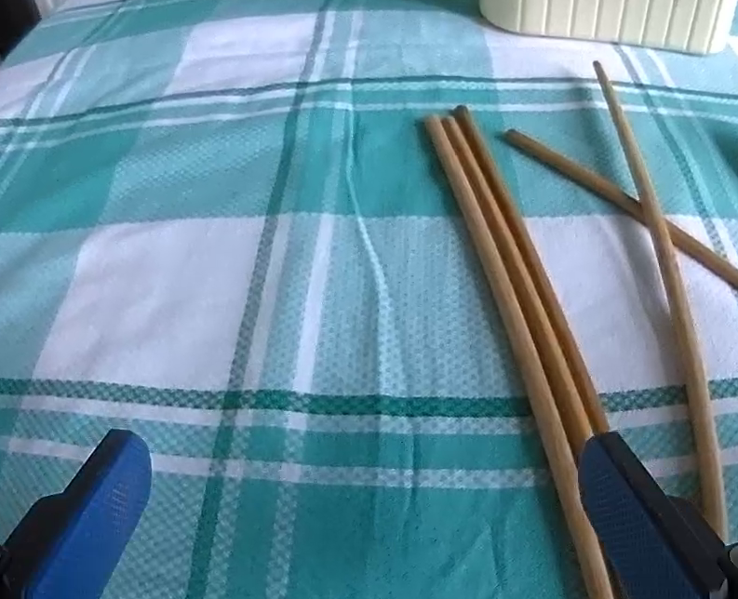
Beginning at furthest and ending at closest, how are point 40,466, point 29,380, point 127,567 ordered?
point 29,380 → point 40,466 → point 127,567

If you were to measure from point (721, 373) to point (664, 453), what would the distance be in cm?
3.7

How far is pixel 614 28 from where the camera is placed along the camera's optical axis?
11.19 inches

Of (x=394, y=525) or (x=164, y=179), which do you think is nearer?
(x=394, y=525)

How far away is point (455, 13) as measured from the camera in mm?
318

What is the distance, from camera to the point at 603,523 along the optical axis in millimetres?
99

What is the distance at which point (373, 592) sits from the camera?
136mm

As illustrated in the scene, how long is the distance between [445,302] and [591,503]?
9.6 centimetres

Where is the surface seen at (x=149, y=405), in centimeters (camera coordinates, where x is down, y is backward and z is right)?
(3.5, -17.4, -7.1)

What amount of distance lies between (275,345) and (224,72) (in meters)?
0.185

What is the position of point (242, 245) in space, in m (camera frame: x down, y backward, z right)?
(-0.020, -0.213, -0.048)

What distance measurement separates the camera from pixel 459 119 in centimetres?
24.9

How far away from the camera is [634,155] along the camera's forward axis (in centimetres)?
21.5

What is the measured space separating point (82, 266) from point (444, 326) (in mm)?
145

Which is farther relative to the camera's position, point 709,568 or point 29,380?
point 29,380

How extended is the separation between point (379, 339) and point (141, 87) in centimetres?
21.8

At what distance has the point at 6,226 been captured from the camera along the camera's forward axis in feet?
0.768

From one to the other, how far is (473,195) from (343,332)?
0.246 feet

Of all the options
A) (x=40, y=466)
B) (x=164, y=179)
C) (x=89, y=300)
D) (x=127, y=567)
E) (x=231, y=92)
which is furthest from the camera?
(x=231, y=92)

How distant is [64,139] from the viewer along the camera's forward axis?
0.890 ft

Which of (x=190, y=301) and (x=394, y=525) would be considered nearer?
(x=394, y=525)

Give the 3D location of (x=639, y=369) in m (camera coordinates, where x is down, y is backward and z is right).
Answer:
(0.023, -0.168, 0.086)

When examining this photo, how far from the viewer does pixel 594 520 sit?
10.3 centimetres
